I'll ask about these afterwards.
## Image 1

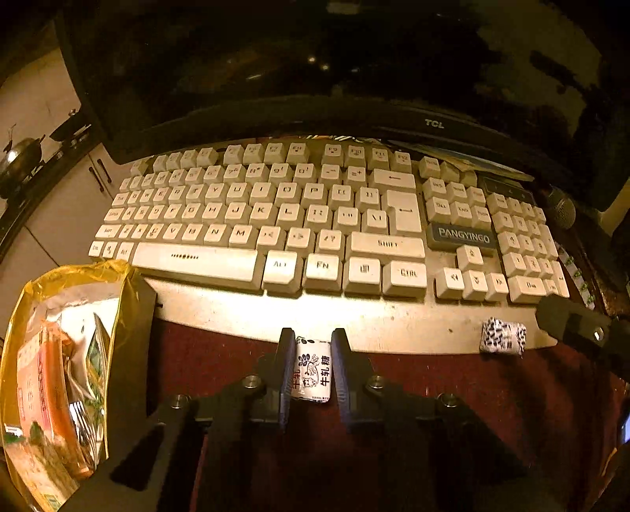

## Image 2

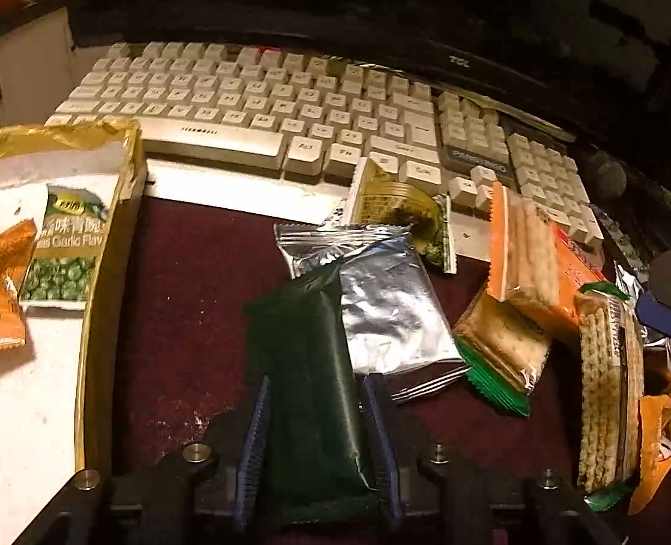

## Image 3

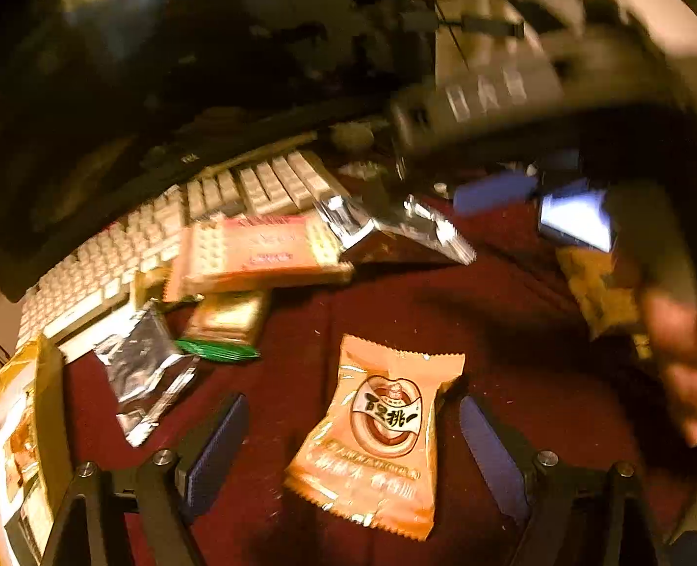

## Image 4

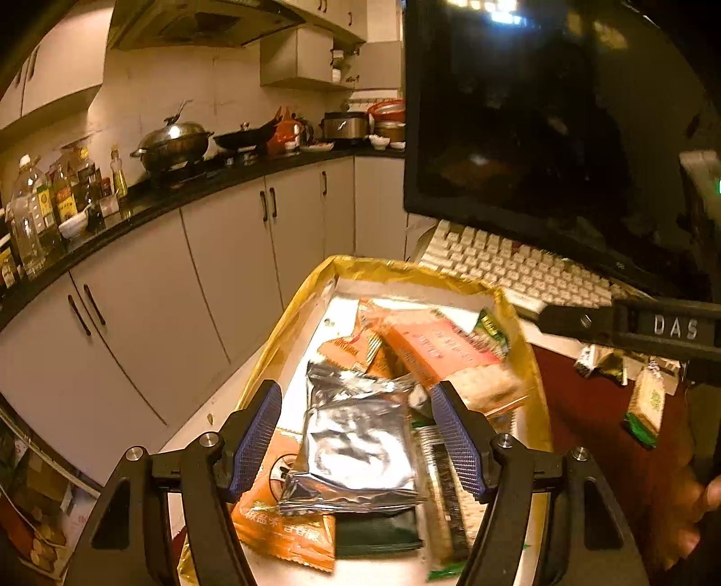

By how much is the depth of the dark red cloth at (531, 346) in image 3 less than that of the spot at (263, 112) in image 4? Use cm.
114.6
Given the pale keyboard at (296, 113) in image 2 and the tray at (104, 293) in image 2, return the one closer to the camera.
tray
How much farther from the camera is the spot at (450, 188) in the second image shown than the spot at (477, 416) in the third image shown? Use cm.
13.9
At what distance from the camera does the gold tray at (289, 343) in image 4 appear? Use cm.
20.4
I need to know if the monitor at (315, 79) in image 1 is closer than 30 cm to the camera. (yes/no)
Yes.
